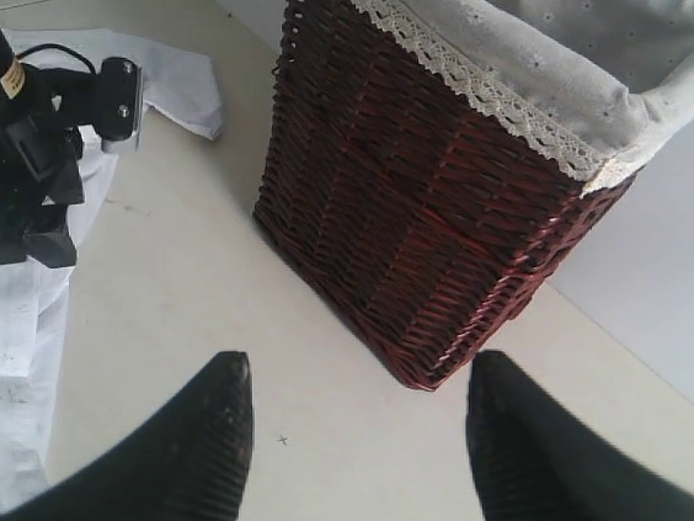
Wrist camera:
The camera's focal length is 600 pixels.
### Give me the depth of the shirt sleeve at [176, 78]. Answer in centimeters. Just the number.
78.2

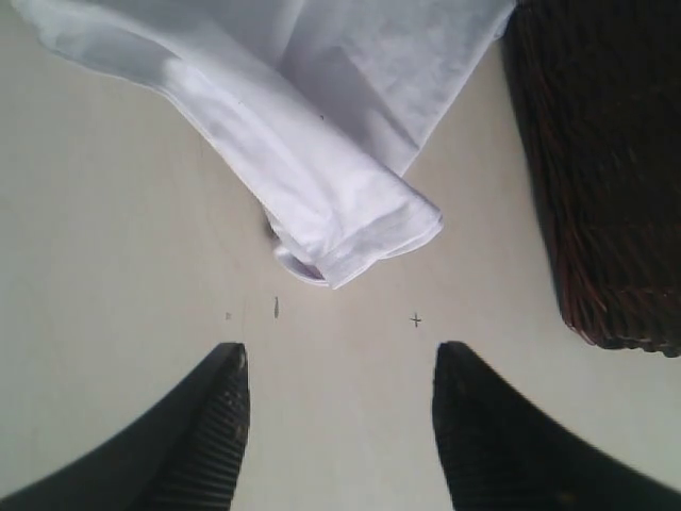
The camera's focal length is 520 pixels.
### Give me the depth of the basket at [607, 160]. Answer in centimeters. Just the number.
35.2

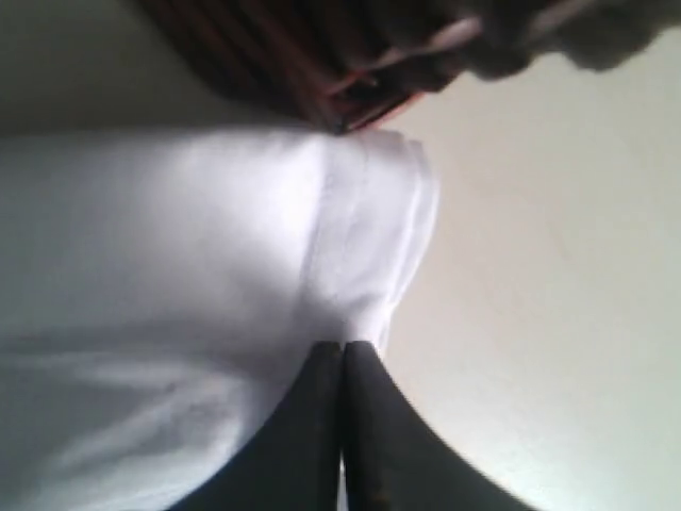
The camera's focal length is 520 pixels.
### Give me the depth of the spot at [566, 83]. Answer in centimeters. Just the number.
15.1

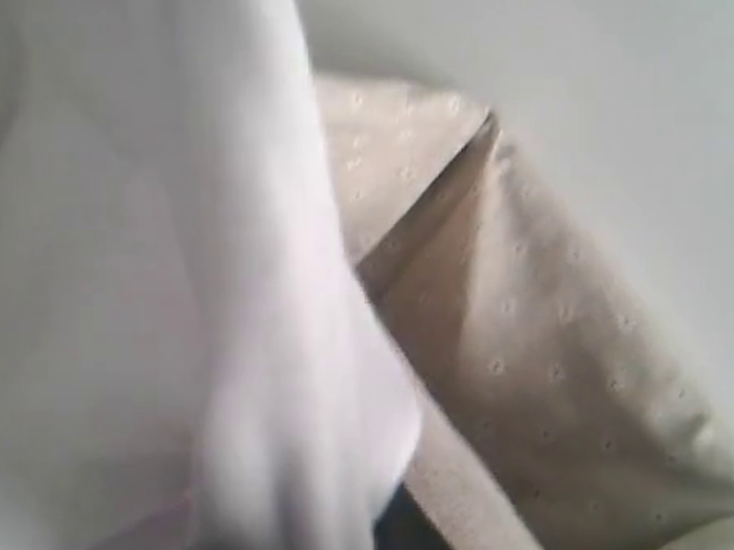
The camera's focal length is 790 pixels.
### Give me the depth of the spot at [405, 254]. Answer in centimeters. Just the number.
51.2

